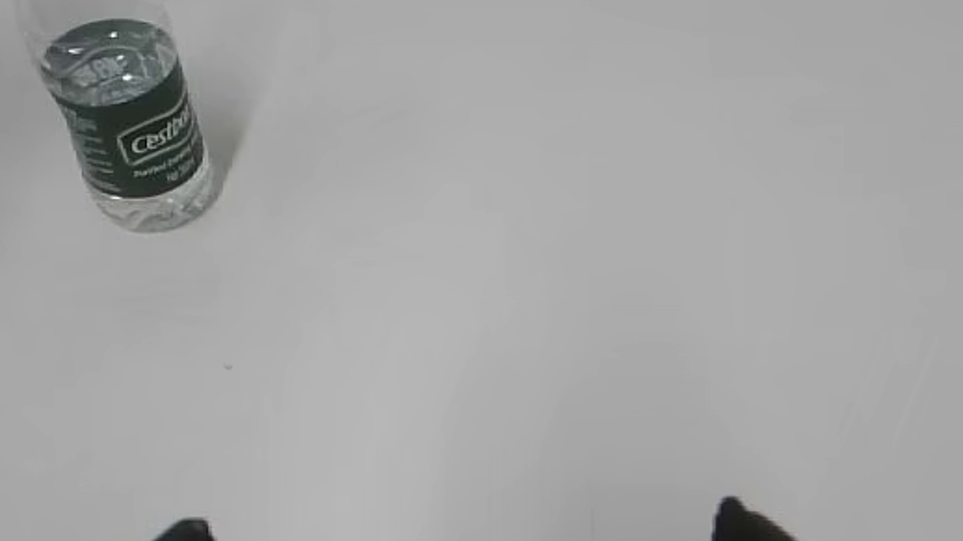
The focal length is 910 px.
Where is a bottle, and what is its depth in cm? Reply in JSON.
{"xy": [125, 121], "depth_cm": 39.0}
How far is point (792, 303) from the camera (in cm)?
42.2
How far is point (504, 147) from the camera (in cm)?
48.3
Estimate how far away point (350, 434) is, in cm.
38.2
